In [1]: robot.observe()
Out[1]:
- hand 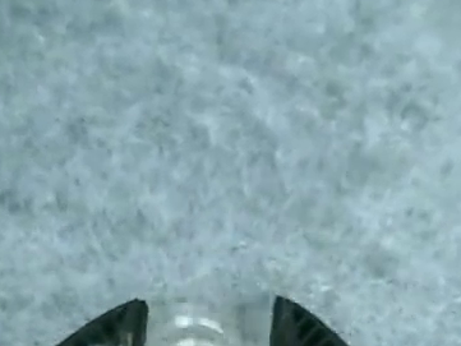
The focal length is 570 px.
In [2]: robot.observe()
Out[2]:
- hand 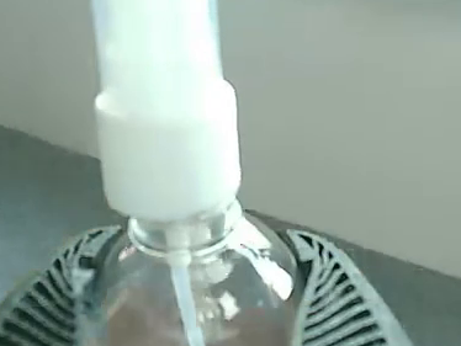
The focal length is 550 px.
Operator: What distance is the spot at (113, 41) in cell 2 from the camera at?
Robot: Around 3.3 inches.
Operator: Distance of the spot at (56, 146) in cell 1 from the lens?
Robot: 4.5 inches from the camera.
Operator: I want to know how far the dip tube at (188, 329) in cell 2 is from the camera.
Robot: 4.0 inches.
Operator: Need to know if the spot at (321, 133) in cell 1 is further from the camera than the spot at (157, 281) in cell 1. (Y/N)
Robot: N
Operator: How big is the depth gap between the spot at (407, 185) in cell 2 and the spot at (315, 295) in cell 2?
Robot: The spot at (407, 185) in cell 2 sits 14.3 inches further back.
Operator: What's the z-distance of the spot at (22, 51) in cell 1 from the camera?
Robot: About 4.2 inches.
